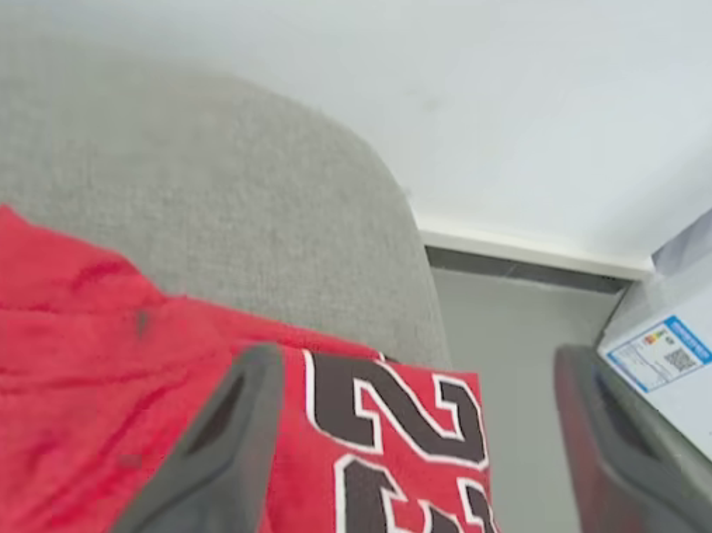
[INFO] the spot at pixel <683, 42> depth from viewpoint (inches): 21.9
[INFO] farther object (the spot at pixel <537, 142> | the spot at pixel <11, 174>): spot at pixel <537, 142>
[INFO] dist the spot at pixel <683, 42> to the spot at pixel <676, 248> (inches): 12.3
